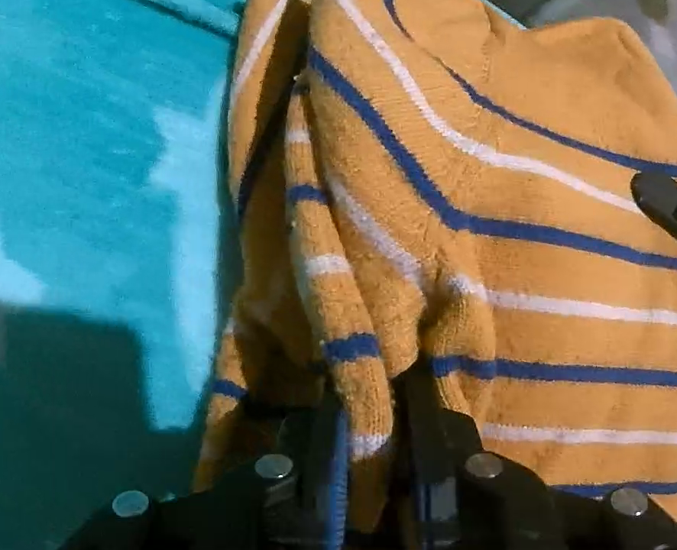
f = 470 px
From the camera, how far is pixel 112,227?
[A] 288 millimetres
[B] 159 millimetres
B
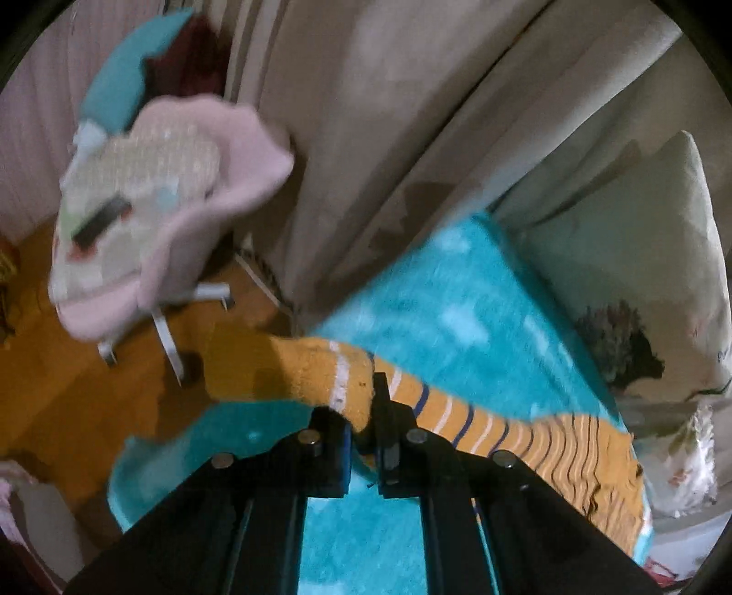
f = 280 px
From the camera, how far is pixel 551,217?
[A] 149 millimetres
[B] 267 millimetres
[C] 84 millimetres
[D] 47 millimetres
B
